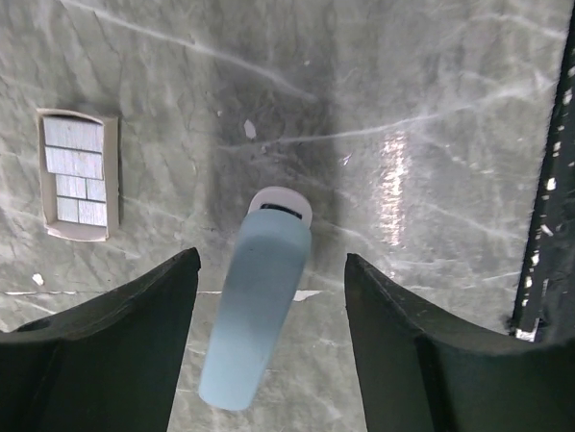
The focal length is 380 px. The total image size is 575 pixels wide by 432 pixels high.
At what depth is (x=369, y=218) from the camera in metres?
0.18

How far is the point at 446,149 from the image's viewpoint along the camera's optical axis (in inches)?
6.75

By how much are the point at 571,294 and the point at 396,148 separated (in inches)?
4.77

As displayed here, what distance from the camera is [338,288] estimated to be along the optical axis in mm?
197

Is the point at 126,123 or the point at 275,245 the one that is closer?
the point at 275,245

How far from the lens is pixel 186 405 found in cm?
22.8

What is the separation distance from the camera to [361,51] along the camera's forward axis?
15.9 cm

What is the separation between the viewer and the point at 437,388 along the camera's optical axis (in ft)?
0.20

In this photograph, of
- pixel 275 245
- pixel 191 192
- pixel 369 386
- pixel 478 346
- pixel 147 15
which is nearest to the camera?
pixel 478 346

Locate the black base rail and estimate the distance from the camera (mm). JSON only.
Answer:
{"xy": [562, 176], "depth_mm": 172}

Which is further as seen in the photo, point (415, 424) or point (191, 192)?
point (191, 192)

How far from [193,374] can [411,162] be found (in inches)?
6.64

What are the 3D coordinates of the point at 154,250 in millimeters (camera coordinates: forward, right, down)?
(194, -69, 18)

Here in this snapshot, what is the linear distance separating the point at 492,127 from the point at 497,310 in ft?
0.32

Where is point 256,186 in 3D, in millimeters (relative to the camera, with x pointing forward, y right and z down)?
(181, -15, -14)

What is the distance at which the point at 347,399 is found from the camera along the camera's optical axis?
0.22m

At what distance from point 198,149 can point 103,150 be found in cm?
4.1

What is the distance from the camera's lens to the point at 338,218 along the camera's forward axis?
18.4cm
